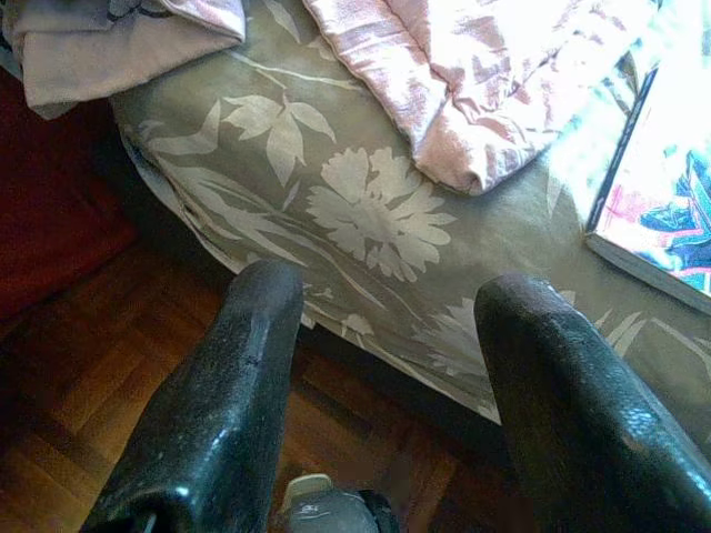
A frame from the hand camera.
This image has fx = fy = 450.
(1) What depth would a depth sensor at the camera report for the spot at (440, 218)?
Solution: Maybe 30.1cm.
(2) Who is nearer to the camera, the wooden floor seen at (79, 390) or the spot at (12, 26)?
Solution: The spot at (12, 26) is nearer.
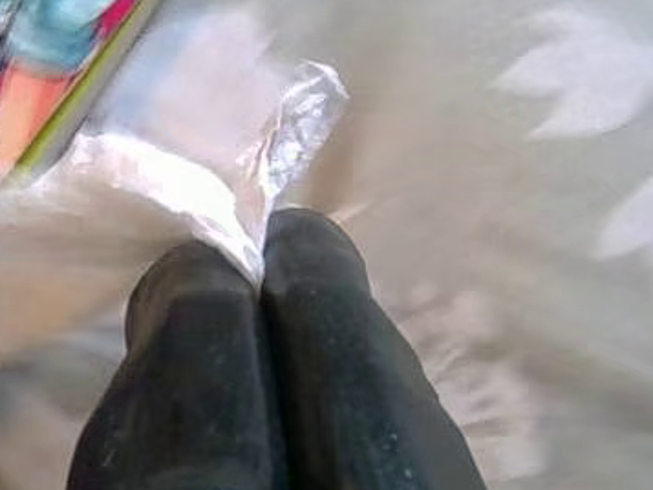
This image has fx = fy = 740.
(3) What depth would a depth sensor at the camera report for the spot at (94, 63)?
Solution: Maybe 13.7cm.
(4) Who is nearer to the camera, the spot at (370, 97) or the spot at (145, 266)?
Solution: The spot at (145, 266) is nearer.
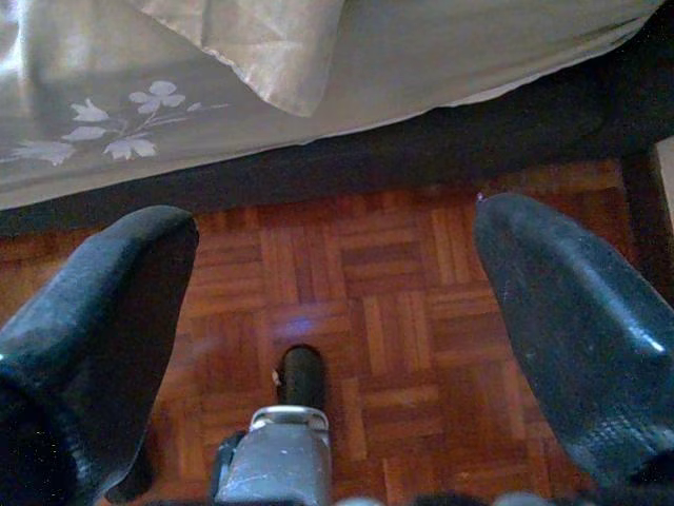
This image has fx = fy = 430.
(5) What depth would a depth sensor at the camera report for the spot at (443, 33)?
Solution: Maybe 30.3cm.
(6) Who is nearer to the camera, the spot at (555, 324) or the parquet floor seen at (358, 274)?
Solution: The spot at (555, 324) is nearer.
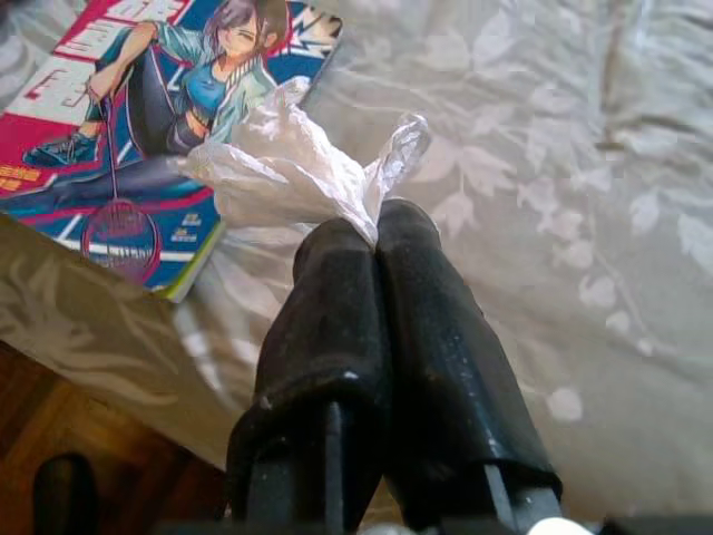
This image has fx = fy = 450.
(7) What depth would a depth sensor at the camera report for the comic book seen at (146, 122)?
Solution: Maybe 26.1cm.
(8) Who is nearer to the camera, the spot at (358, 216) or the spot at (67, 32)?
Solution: The spot at (358, 216) is nearer.
